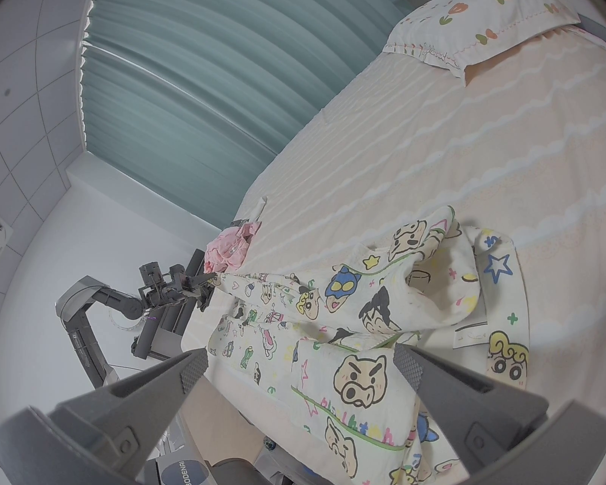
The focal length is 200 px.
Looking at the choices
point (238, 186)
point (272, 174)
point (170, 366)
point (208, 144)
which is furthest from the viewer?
point (238, 186)

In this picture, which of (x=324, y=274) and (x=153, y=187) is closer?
(x=324, y=274)

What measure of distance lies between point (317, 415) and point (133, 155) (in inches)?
117.00

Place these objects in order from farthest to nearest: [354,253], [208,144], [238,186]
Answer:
[238,186]
[208,144]
[354,253]

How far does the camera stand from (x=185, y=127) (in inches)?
61.27

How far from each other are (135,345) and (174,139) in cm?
249.5

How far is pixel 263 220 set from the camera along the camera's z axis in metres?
0.749

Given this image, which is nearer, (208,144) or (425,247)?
(425,247)

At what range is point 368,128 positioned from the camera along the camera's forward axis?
43.4 centimetres

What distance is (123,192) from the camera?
204.0 centimetres

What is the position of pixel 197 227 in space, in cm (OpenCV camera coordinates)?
(-154.8, -24.0, 264.4)

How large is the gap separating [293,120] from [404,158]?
146.2 centimetres

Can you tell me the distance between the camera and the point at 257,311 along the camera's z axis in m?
0.414

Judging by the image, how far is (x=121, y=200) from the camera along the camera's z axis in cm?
200.7

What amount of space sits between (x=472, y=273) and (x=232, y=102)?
1854 millimetres

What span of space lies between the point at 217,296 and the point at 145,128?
211.1 cm

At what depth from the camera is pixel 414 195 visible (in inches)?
9.08

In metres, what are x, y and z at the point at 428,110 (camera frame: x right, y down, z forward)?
(0.224, -0.237, 0.277)

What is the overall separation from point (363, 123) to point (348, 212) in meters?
0.313

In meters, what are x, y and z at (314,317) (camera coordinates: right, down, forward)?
(0.014, 0.092, 0.229)

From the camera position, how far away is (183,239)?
2.492 meters

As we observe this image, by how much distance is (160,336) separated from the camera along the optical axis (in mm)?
2046

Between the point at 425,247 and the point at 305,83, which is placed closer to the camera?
the point at 425,247
